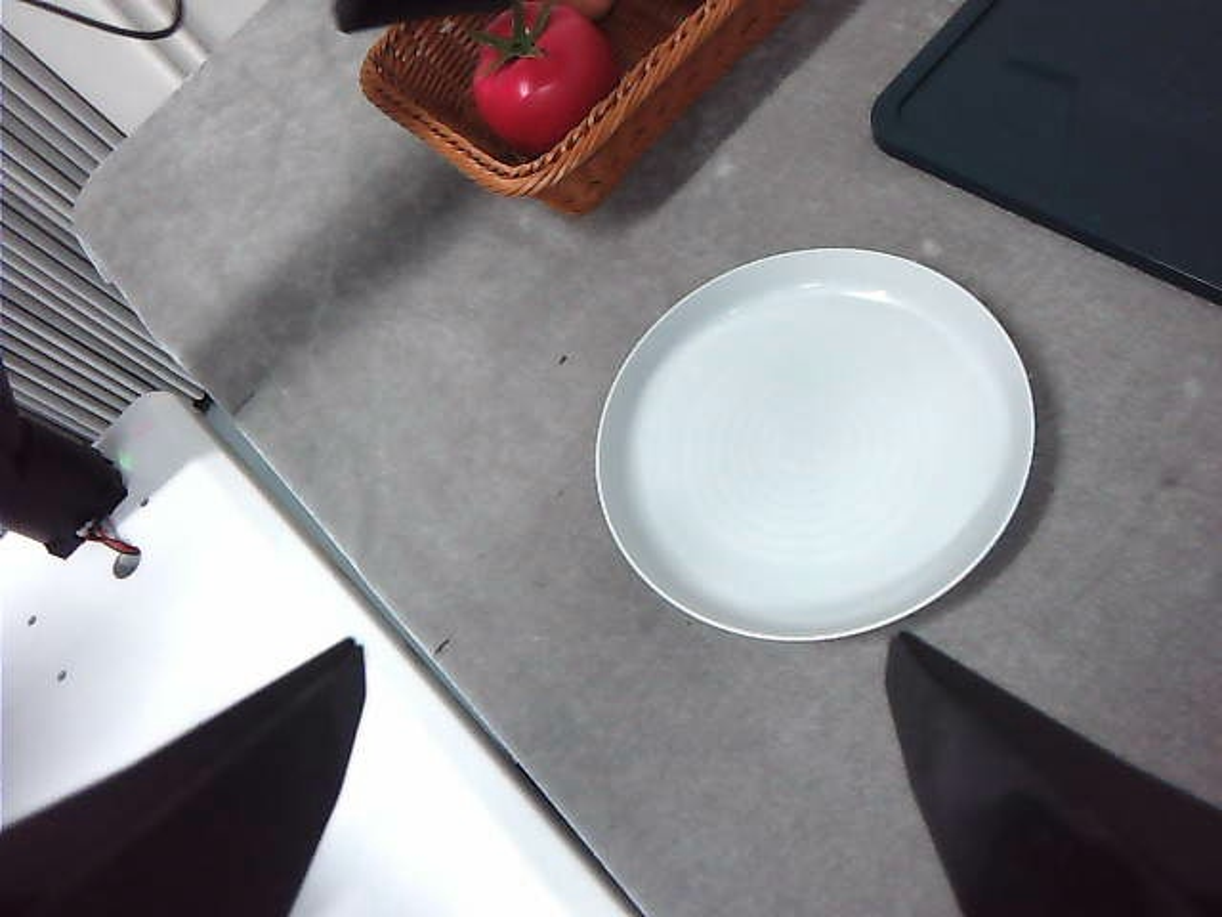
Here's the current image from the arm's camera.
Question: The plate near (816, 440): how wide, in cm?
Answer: That'd be about 18.5 centimetres.

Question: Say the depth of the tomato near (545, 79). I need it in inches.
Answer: 17.7 inches.

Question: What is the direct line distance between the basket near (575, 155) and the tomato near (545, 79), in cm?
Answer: It's about 5.5 centimetres.

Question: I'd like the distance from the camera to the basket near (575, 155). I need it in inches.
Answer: The basket near (575, 155) sits about 16.8 inches away.

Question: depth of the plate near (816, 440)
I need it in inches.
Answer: 15.0 inches, roughly.

